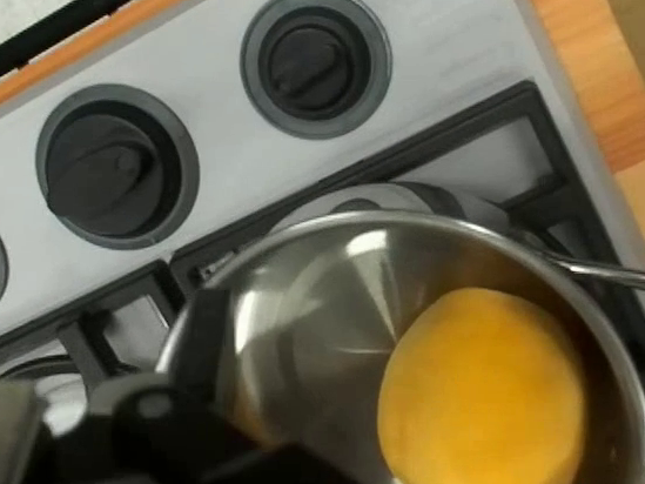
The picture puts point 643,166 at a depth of 28.5 cm.
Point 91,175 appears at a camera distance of 28.2 cm.
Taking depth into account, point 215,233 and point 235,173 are 2.3 cm apart.
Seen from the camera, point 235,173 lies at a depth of 29.4 cm.
